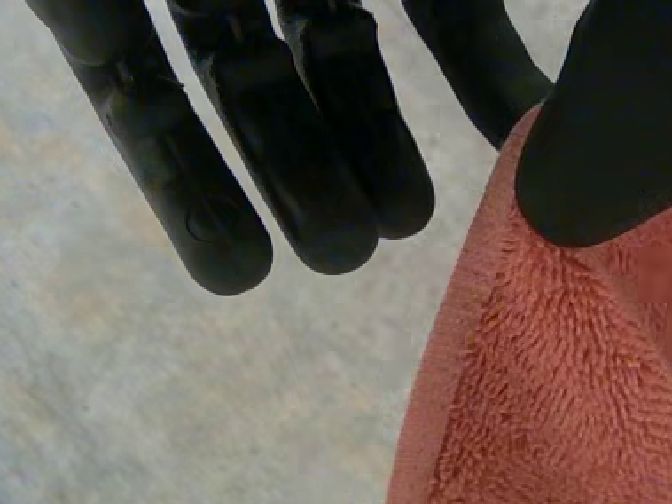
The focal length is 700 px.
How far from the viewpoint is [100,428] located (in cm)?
61.8

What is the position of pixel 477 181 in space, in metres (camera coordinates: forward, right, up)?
(0.625, 0.129, 0.063)

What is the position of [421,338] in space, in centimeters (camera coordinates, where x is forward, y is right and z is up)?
(61.2, 7.6, -7.6)

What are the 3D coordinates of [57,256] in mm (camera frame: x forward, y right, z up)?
(636, -241, -5)

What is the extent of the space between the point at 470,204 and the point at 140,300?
30.3cm

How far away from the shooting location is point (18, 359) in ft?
2.060

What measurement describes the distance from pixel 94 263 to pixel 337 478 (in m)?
0.283

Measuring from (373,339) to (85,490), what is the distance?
277 mm

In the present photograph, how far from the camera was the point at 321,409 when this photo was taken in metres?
0.609

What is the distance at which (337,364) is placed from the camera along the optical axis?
613mm

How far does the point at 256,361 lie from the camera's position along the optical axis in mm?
617

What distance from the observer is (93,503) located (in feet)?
2.005

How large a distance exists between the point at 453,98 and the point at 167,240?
0.285m

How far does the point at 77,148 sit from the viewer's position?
0.646 metres

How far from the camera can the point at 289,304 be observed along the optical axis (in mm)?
621

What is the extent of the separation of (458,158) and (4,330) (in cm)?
42.5

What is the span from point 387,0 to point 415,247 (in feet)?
0.751

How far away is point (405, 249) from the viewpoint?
622 mm
